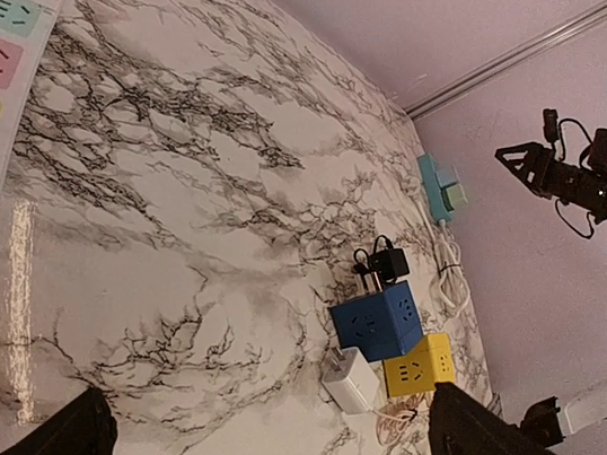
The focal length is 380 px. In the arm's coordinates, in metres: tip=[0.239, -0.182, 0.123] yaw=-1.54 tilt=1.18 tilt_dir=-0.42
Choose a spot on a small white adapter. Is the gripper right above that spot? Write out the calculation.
Small white adapter: pixel (350, 382)
Where the gripper would land: (102, 407)
Error right in the picture ≈ 0.185 m
Error up in the picture ≈ 0.028 m
Picture right, in the arm's axes = (cos(yaw), sin(yaw)) = (cos(-1.54), sin(-1.54)) = (0.031, -1.000)
Picture up, in the arm's axes = (-sin(yaw), cos(yaw)) = (1.000, 0.031)
Move = error right * picture right + error up * picture up = 0.185 * (0.031, -1.000) + 0.028 * (1.000, 0.031) = (0.034, -0.184) m
Target = tip + move = (0.239, -0.182) + (0.034, -0.184) = (0.273, -0.366) m
Distance to move = sqrt(0.034^2 + (-0.184)^2) = 0.187 m
Lined up (within 0.02 m)? 0.187 >= 0.02, so no
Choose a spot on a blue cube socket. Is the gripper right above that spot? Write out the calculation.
Blue cube socket: pixel (378, 321)
Where the gripper would land: (102, 407)
Error right in the picture ≈ 0.209 m
Error up in the picture ≈ 0.080 m
Picture right, in the arm's axes = (cos(yaw), sin(yaw)) = (cos(-1.54), sin(-1.54)) = (0.031, -1.000)
Picture up, in the arm's axes = (-sin(yaw), cos(yaw)) = (1.000, 0.031)
Move = error right * picture right + error up * picture up = 0.209 * (0.031, -1.000) + 0.080 * (1.000, 0.031) = (0.086, -0.207) m
Target = tip + move = (0.239, -0.182) + (0.086, -0.207) = (0.325, -0.389) m
Distance to move = sqrt(0.086^2 + (-0.207)^2) = 0.224 m
Lined up (within 0.02 m)? 0.224 >= 0.02, so no
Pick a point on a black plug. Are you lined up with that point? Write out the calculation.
Black plug: pixel (386, 263)
Where the gripper would land: (102, 407)
Error right in the picture ≈ 0.291 m
Error up in the picture ≈ 0.166 m
Picture right, in the arm's axes = (cos(yaw), sin(yaw)) = (cos(-1.54), sin(-1.54)) = (0.031, -1.000)
Picture up, in the arm's axes = (-sin(yaw), cos(yaw)) = (1.000, 0.031)
Move = error right * picture right + error up * picture up = 0.291 * (0.031, -1.000) + 0.166 * (1.000, 0.031) = (0.175, -0.286) m
Target = tip + move = (0.239, -0.182) + (0.175, -0.286) = (0.414, -0.468) m
Distance to move = sqrt(0.175^2 + (-0.286)^2) = 0.335 m
Lined up (within 0.02 m)? 0.335 >= 0.02, so no
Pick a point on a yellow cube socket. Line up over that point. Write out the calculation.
Yellow cube socket: pixel (418, 362)
Where the gripper would land: (102, 407)
Error right in the picture ≈ 0.293 m
Error up in the picture ≈ 0.049 m
Picture right, in the arm's axes = (cos(yaw), sin(yaw)) = (cos(-1.54), sin(-1.54)) = (0.031, -1.000)
Picture up, in the arm's axes = (-sin(yaw), cos(yaw)) = (1.000, 0.031)
Move = error right * picture right + error up * picture up = 0.293 * (0.031, -1.000) + 0.049 * (1.000, 0.031) = (0.058, -0.291) m
Target = tip + move = (0.239, -0.182) + (0.058, -0.291) = (0.297, -0.473) m
Distance to move = sqrt(0.058^2 + (-0.291)^2) = 0.297 m
Already lined up (within 0.02 m)? 0.297 >= 0.02, so no
